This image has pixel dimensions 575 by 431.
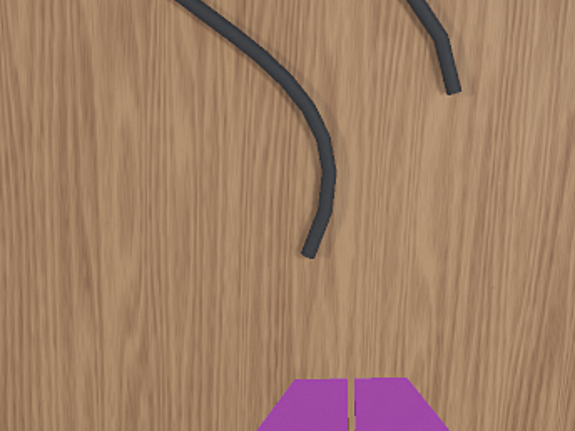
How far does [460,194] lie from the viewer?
0.345 metres

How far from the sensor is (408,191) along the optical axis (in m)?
0.346

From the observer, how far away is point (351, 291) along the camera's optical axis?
358mm

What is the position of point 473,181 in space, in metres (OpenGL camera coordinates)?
(0.076, 0.014, -0.344)

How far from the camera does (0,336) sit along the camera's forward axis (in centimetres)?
36.7

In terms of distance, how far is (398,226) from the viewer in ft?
1.147

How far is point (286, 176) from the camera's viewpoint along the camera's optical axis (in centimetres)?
34.5

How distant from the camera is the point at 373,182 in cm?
34.5

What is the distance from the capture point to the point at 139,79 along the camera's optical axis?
33.6 cm

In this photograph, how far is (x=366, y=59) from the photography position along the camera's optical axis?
0.332m

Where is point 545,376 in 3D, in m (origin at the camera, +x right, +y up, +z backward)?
(0.114, -0.071, -0.367)
